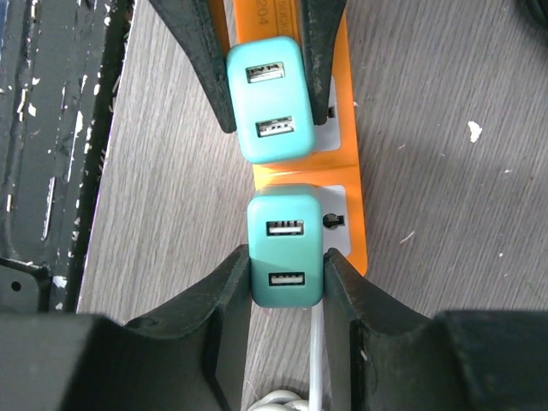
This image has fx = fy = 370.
Input: How far away from the viewer does the surface at <55, 265> sit (cm)?
Output: 23.0 cm.
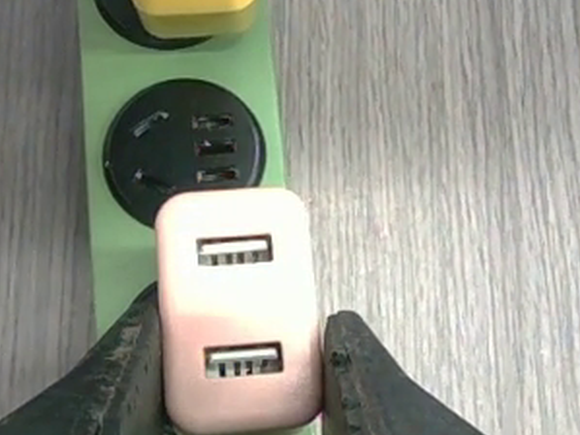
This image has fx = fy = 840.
Input: How far away from the viewer does the surface at <501, 146> sit (cm)?
Output: 23.5 cm.
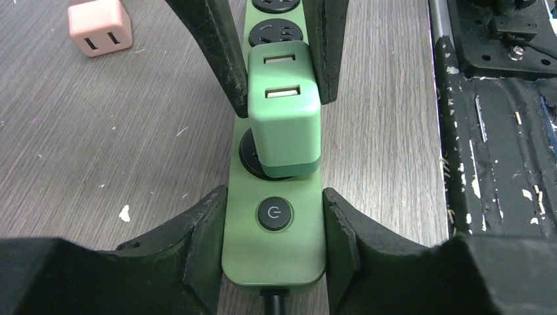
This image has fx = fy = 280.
Input: How far away from the viewer does the surface at <277, 266> sit (cm)?
Output: 11.8 cm.
